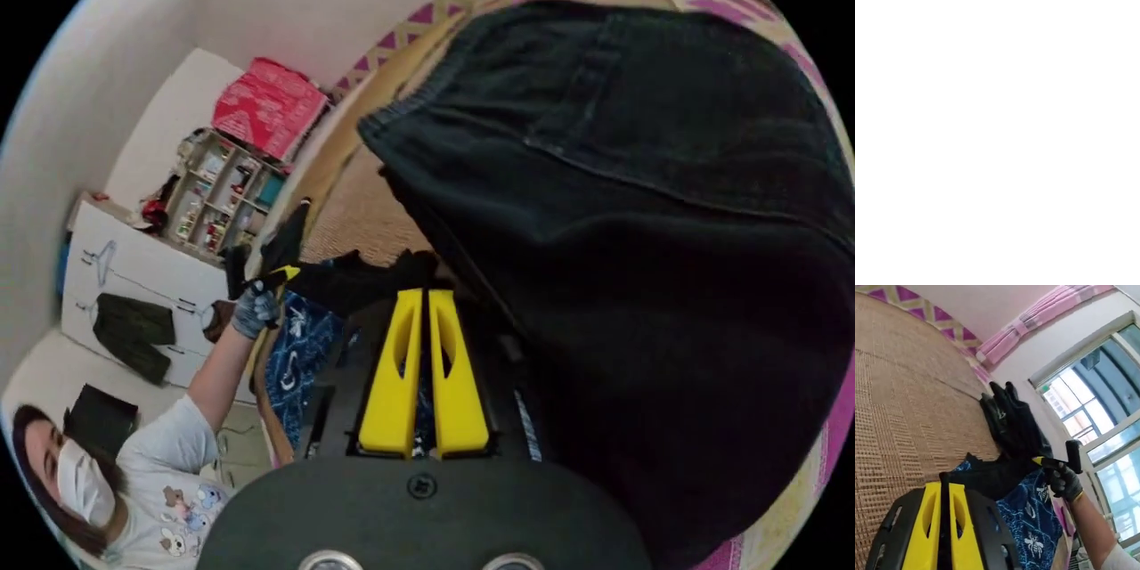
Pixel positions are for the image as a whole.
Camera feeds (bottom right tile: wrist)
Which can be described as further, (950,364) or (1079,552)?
(1079,552)

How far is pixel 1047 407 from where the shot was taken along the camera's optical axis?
63.01 inches

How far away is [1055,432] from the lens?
151.6 cm

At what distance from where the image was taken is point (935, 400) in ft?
1.343

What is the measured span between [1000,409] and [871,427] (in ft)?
1.421

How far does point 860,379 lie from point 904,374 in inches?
5.95

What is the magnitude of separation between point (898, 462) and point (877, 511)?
3.20 inches

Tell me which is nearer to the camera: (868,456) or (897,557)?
(897,557)

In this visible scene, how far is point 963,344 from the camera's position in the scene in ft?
6.125

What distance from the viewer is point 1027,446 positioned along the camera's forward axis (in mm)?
580

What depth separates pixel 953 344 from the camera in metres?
1.429

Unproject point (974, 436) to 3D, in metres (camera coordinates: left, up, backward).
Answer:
(0.064, -0.024, -0.454)

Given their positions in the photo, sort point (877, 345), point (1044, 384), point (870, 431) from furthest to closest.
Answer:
1. point (1044, 384)
2. point (877, 345)
3. point (870, 431)

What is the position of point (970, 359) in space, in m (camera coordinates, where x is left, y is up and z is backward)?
(0.213, 0.642, -1.479)

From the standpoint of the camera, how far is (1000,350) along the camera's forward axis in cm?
180.3

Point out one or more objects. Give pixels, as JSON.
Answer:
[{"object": "blue long sleeve", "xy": [1025, 529]}]

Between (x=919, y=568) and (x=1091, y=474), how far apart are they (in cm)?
161.0

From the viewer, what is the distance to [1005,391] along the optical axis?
2.015 ft
